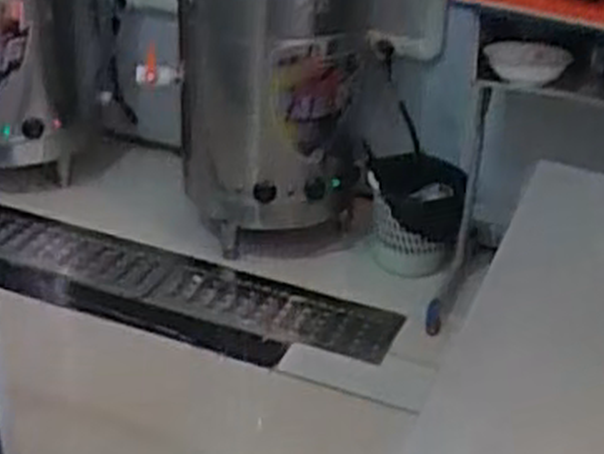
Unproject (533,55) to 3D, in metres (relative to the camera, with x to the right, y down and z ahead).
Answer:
(0.500, -0.371, 2.007)

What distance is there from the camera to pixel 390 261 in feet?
8.119

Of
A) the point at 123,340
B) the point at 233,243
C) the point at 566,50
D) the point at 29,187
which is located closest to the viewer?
the point at 566,50

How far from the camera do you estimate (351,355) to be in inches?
85.99

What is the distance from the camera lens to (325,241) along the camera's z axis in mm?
2470

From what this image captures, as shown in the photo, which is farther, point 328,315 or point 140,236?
point 140,236

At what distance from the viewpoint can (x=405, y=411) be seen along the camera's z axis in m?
2.059

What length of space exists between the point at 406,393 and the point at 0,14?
1.326 meters

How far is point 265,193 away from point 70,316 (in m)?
0.560

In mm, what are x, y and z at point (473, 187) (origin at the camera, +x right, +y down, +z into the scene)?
(433, -101, 2345)

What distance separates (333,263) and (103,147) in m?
0.883

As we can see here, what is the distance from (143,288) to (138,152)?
694 mm

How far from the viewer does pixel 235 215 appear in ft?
8.035

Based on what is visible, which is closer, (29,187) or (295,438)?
(295,438)

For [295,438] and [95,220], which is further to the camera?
[95,220]

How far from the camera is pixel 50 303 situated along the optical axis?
90.98 inches

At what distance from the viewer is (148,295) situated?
2.284 meters

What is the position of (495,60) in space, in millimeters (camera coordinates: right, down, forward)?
(424, -366, 2044)

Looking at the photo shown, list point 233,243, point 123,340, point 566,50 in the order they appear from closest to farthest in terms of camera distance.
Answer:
point 566,50 → point 123,340 → point 233,243

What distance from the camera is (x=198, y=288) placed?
7.484 ft

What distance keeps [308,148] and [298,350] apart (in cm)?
49.5

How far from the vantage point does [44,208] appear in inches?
107.00

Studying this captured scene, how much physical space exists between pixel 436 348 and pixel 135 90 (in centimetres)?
112.3
